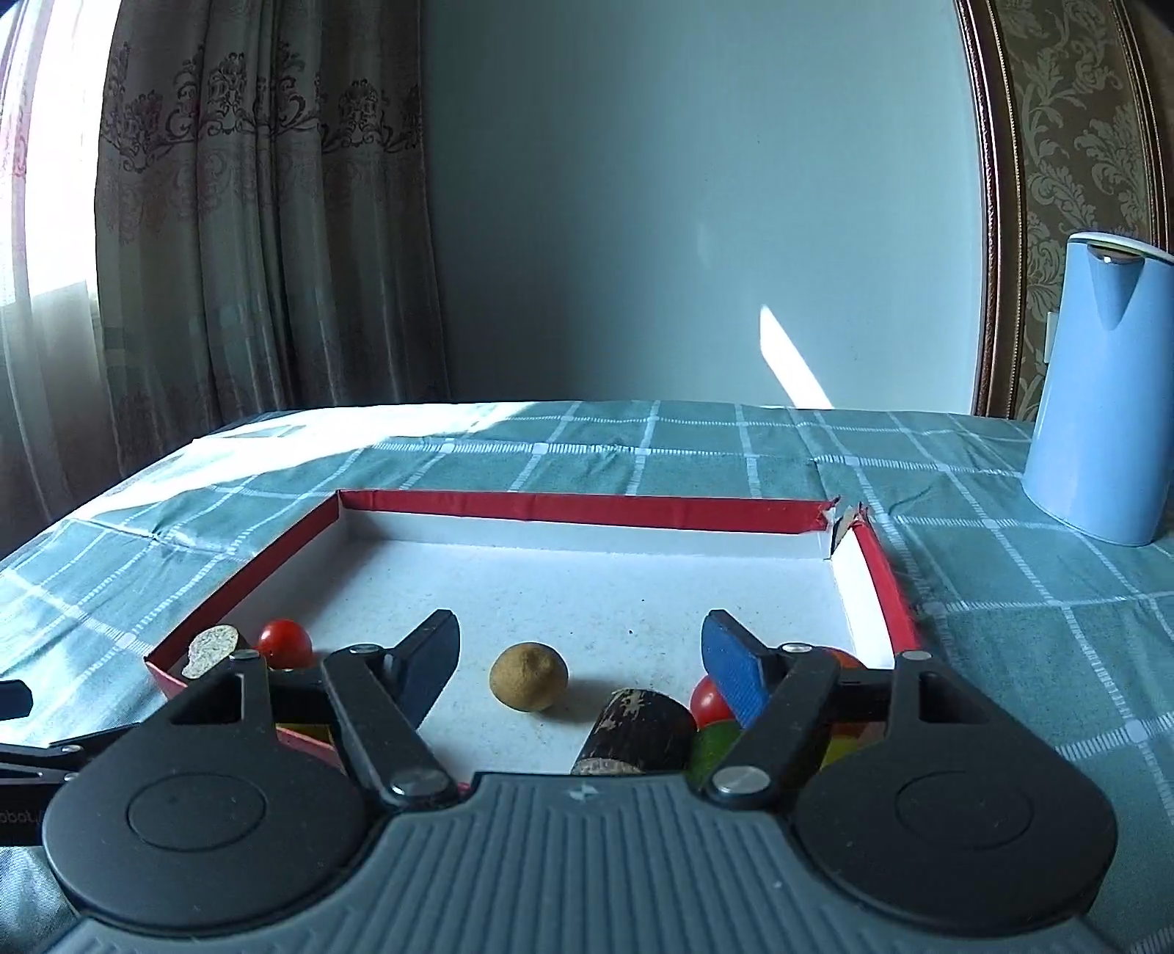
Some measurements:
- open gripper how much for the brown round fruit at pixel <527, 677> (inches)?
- 1.2 inches.
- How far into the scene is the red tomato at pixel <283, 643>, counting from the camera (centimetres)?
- 21.3 centimetres.
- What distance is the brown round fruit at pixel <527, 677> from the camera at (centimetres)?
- 19.7 centimetres.
